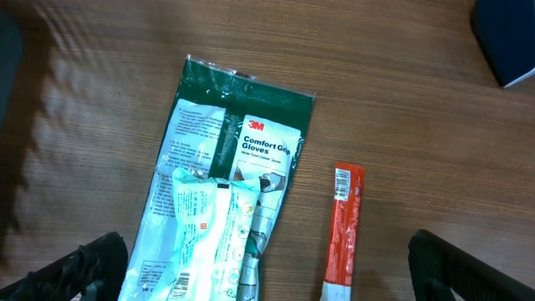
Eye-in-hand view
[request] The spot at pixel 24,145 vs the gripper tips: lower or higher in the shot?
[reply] Higher.
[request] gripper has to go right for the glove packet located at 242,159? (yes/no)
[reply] No.
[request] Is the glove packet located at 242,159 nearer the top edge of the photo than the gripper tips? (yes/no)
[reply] Yes.
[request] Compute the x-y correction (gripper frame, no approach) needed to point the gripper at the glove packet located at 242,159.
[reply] 25 mm to the left, 53 mm down.
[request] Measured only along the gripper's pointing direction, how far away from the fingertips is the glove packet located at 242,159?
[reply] 168 mm.
